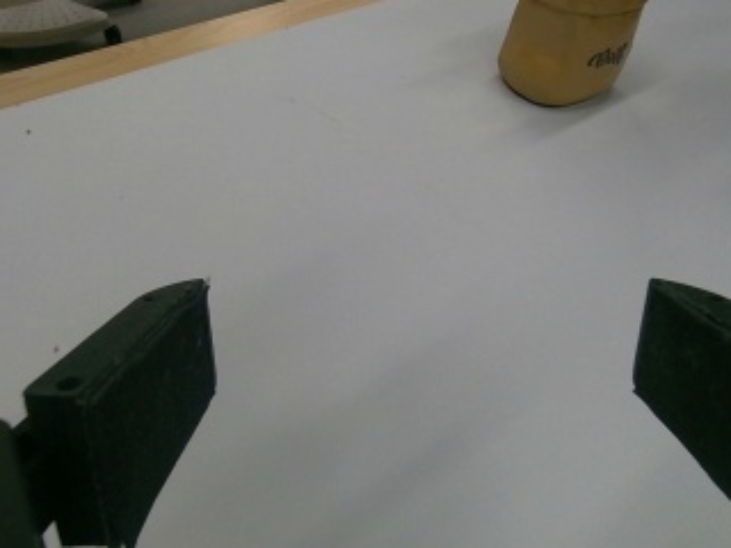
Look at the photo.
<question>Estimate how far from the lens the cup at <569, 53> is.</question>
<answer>30.1 cm.</answer>
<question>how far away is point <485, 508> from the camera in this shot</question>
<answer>16.9 cm.</answer>
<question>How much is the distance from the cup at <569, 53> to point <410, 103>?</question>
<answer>10.3 cm.</answer>
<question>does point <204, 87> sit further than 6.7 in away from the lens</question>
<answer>Yes.</answer>
